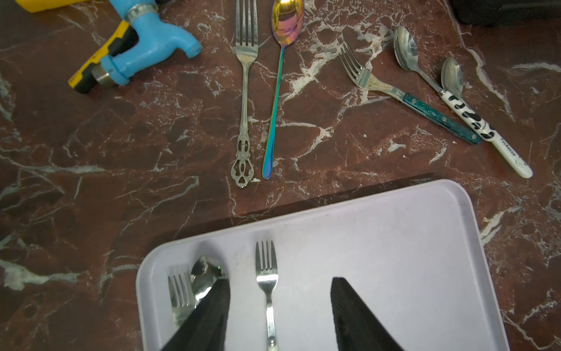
from the fingertips, is the ornate silver fork seen at (x=246, y=32) under 610 millimeters away
Options: Yes | No
Yes
The spoon seen at (x=287, y=18) - up or down from the gripper axis in the wrist image?
Options: down | up
up
If the hand keeps moving straight where it points, how far until the fingertips are level with the spoon seen at (x=287, y=18)?
Options: 673 millimeters | 380 millimeters | 1191 millimeters | 215 millimeters
215 millimeters
how much left or right till im lined up with the spoon seen at (x=287, y=18)
8 millimeters to the right.
